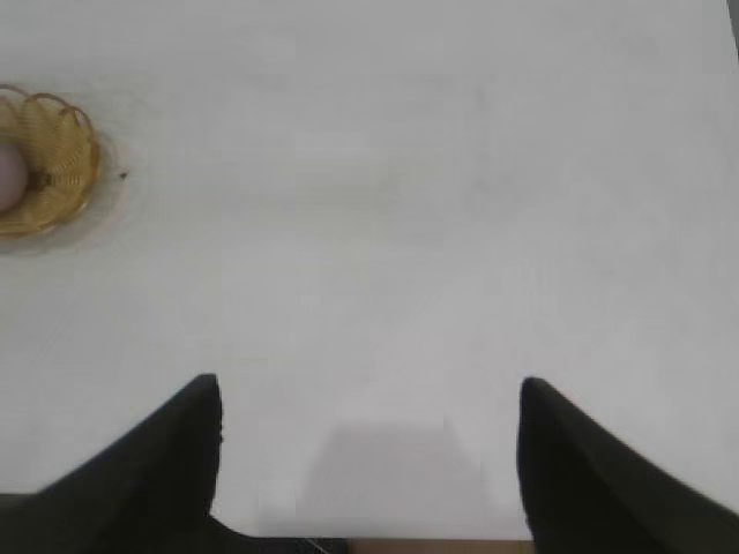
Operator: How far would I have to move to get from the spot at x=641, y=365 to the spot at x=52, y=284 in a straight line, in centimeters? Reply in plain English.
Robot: Measured in 3D, the distance from the spot at x=641, y=365 to the spot at x=52, y=284 is 40.9 cm.
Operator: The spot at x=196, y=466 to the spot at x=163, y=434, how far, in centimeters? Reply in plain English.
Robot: The vector from the spot at x=196, y=466 to the spot at x=163, y=434 has a length of 1.3 cm.
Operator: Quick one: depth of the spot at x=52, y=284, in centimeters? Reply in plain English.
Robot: The spot at x=52, y=284 lies at roughly 42.2 cm from the camera.
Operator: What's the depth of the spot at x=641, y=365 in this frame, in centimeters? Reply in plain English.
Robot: The spot at x=641, y=365 lies at roughly 39.8 cm from the camera.
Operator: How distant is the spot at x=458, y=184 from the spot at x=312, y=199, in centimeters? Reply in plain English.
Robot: In the real scene, the spot at x=312, y=199 and the spot at x=458, y=184 are separated by 11.0 cm, point to point.
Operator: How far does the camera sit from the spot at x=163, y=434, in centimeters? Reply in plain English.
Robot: The picture puts the spot at x=163, y=434 at a depth of 9.4 cm.
